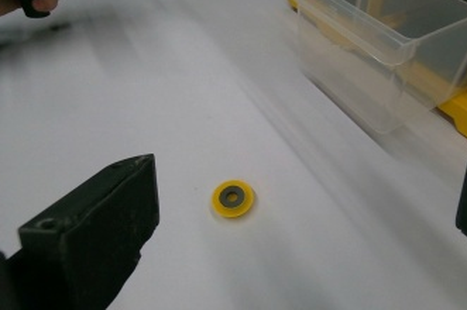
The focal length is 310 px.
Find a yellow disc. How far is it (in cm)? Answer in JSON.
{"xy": [233, 193], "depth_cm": 22.2}
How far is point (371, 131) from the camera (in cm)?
25.9
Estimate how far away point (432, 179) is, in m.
0.226
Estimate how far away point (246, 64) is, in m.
0.327
